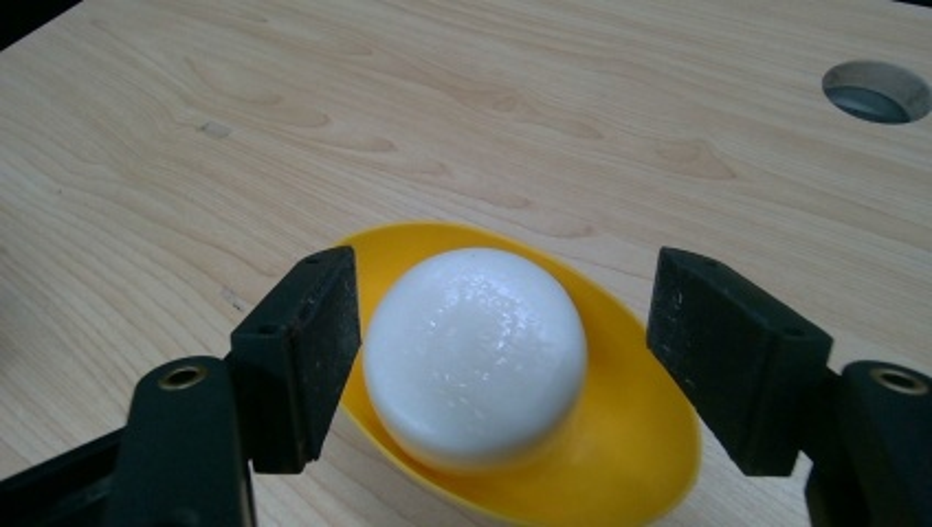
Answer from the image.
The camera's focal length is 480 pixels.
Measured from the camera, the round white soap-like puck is 0.130m away.
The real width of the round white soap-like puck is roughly 0.062m.
